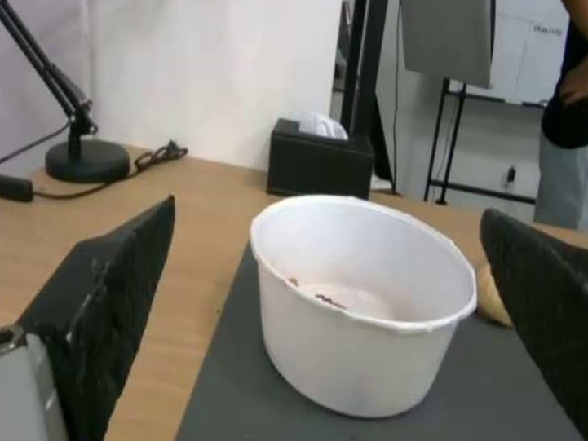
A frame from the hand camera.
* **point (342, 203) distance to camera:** 0.492 meters.
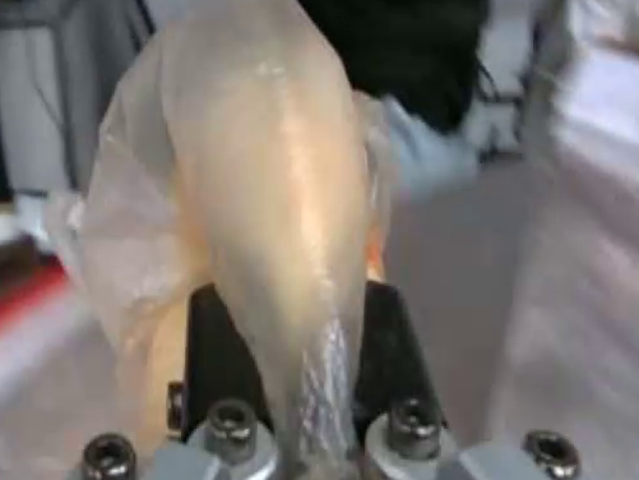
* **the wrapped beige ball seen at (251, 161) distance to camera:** 0.117 meters.
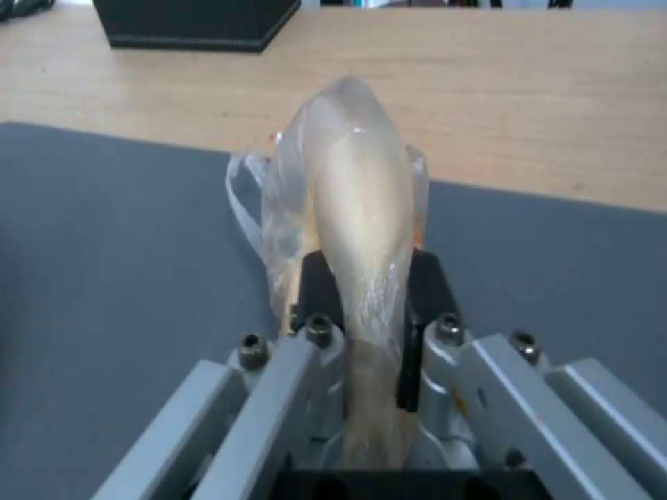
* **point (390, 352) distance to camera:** 0.097 meters.
